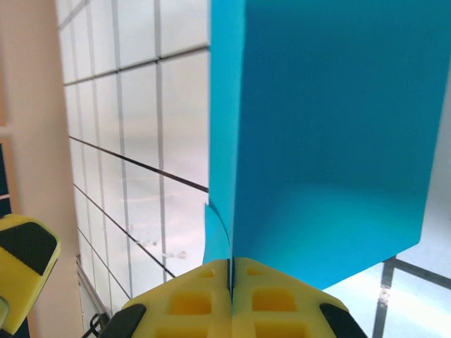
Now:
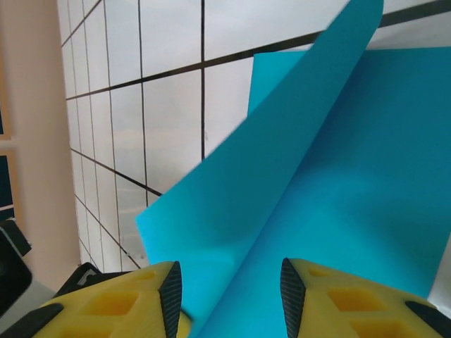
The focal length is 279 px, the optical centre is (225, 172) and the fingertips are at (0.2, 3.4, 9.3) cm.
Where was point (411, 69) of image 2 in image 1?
out of view
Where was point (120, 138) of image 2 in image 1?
[129, 122]
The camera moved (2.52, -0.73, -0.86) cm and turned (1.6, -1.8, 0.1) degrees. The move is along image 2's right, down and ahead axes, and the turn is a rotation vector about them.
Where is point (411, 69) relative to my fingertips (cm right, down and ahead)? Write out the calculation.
In image 1: out of view, so can't triangulate
Depth by eye ≈ 8.6 cm
Right of the camera = (x − centre x) × depth / focal length = (411 − 225) × 8.6 / 279 = 5.7 cm
Down from the camera = (y − centre y) × depth / focal length = (69 − 172) × 8.6 / 279 = -3.2 cm
From the fingertips = (right, down, depth) − fingertips = (5.7, -3.2, 8.6) − (0.2, 3.4, 9.3) = (5.5, -6.6, -0.7) cm
Between the fingers? no
